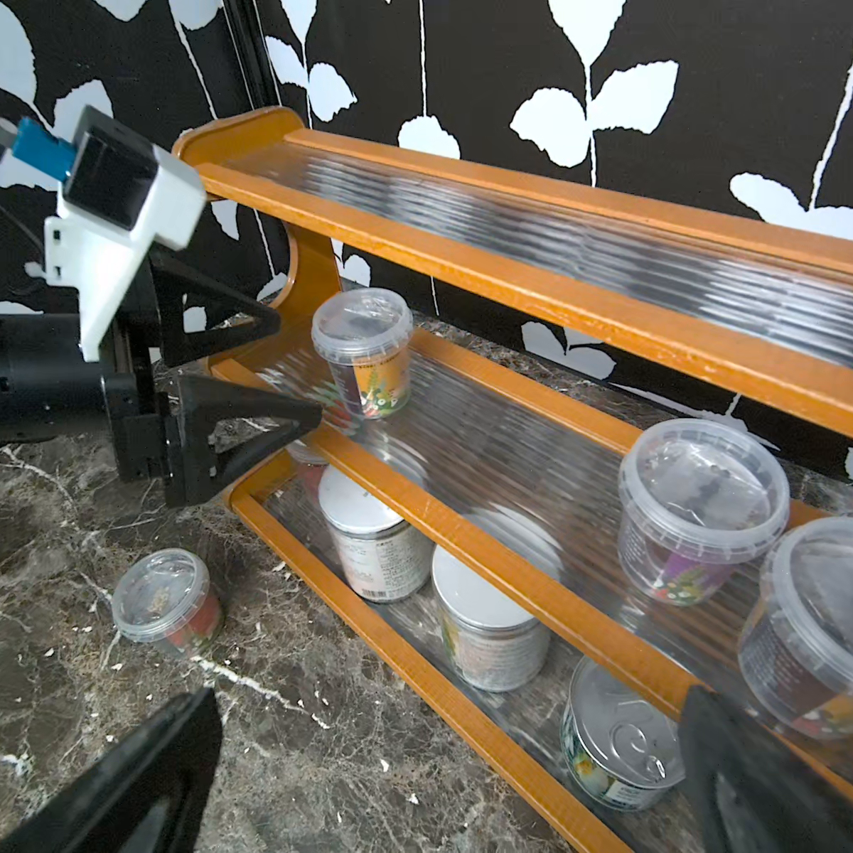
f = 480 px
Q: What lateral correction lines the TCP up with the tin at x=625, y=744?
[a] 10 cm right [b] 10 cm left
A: [a]
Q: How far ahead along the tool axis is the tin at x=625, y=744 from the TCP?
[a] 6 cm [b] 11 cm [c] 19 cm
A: [b]
